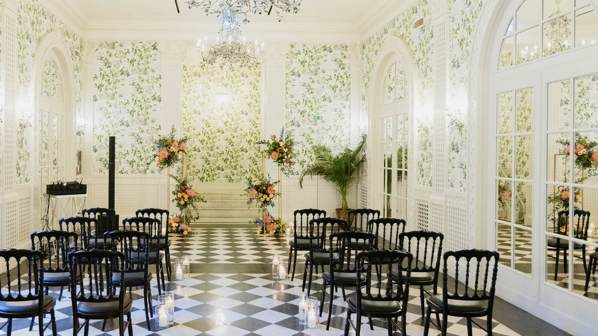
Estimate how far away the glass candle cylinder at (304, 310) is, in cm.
475.0
